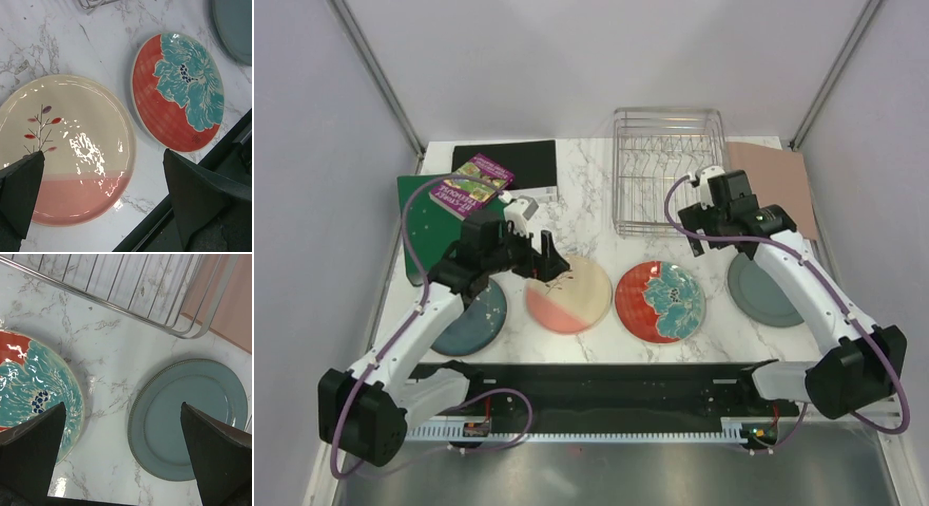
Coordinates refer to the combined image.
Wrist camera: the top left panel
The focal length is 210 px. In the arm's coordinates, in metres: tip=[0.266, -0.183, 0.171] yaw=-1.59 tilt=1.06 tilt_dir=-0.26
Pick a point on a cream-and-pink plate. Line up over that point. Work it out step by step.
Cream-and-pink plate: at (80, 124)
Spot straight below the gripper: (58, 157)
Gap right in the image ≈ 0.031 m
Gap up in the image ≈ 0.048 m
Image right, in the arm's axes = (cos(yaw), sin(yaw)) = (cos(-1.59), sin(-1.59)) = (-0.019, -1.000)
Image up, in the arm's axes = (-sin(yaw), cos(yaw)) = (1.000, -0.019)
Move = gap right × image right + gap up × image up = 0.031 × (-0.019, -1.000) + 0.048 × (1.000, -0.019) = (0.047, -0.032) m
Goal = tip + move = (0.266, -0.183) + (0.047, -0.032) = (0.313, -0.215) m
Distance to move = √(0.047² + (-0.032)²) = 0.057 m
Lined up before the move (within 0.02 m)? 0.057 ≥ 0.02, so no
